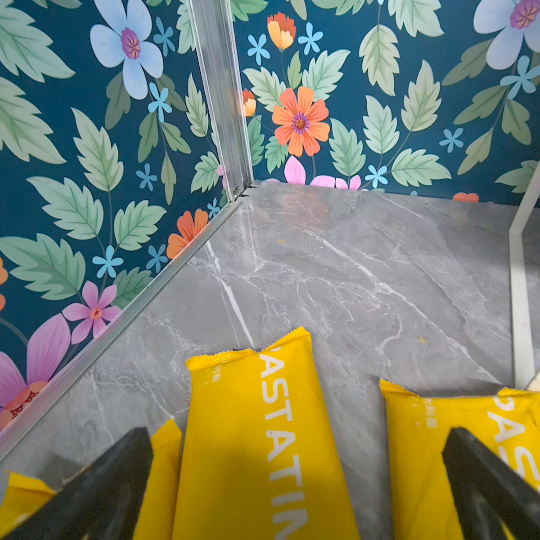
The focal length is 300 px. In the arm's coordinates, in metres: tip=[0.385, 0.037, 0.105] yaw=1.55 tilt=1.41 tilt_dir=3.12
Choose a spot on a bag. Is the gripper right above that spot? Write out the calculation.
Bag: at (262, 479)
Where the gripper would land: (303, 522)
Offset right in the image ≈ -0.019 m
Offset up in the image ≈ 0.017 m
Image right, in the arm's axes = (cos(yaw), sin(yaw)) = (cos(1.55), sin(1.55)) = (0.021, 1.000)
Image up, in the arm's axes = (-sin(yaw), cos(yaw)) = (-1.000, 0.021)
Move = offset right * image right + offset up * image up = -0.019 * (0.021, 1.000) + 0.017 * (-1.000, 0.021) = (-0.017, -0.019) m
Target = tip + move = (0.385, 0.037) + (-0.017, -0.019) = (0.368, 0.018) m
Distance to move = sqrt((-0.017)^2 + (-0.019)^2) = 0.025 m
Lined up (within 0.02 m)? 0.025 >= 0.02, so no
